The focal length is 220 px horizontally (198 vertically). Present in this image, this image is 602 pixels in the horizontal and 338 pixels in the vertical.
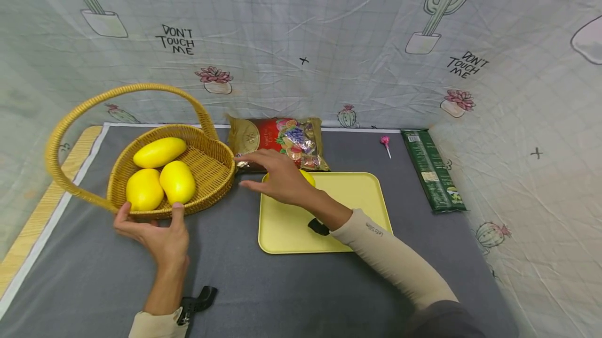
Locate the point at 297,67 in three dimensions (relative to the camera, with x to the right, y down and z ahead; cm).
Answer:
(-1.5, -27.3, 52.7)

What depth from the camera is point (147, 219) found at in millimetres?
473

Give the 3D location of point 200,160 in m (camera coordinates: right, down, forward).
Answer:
(-0.272, -0.029, 0.580)

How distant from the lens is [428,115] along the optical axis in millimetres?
663

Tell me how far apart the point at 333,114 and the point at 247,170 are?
1.061 feet

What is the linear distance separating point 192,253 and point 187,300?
105 mm

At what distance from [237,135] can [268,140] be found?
3.64 inches

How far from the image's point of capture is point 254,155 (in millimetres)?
410

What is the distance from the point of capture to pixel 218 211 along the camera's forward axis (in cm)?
51.2

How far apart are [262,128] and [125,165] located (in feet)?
1.081

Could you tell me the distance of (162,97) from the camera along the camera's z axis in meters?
0.569

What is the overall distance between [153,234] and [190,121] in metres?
0.382

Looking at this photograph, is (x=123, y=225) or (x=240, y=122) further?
(x=240, y=122)

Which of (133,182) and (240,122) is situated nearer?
(133,182)

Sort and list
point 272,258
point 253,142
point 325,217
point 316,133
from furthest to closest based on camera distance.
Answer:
point 316,133 > point 253,142 > point 272,258 > point 325,217

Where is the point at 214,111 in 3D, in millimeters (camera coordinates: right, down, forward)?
(-252, -186, 627)

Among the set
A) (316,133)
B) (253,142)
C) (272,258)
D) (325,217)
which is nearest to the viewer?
(325,217)

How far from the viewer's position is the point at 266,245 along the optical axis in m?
0.474

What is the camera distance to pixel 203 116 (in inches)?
18.37

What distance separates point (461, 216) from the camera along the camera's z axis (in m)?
0.560

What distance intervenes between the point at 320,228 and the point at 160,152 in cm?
41.1

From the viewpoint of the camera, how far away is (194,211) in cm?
49.6

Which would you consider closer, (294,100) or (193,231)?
(193,231)
